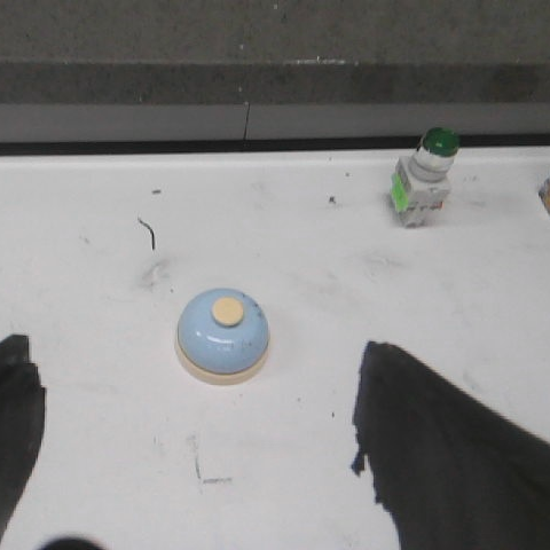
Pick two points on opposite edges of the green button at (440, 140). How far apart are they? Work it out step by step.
Actual span: about 2.5 cm
Opposite edges: (423, 136), (459, 146)
Span in the image = sqrt((459 - 423)^2 + (146 - 136)^2) = 37 px
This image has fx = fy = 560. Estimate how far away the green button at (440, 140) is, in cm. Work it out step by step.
Distance from the camera = focal length * actual span / span in the image = 560 * 2.5 / 37 = 37.8 cm
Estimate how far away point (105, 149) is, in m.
0.487
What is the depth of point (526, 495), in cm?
6.8
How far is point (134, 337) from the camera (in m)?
0.379
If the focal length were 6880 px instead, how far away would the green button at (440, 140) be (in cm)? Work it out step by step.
Distance from the camera = focal length * actual span / span in the image = 6880 * 2.5 / 37 = 464.9 cm
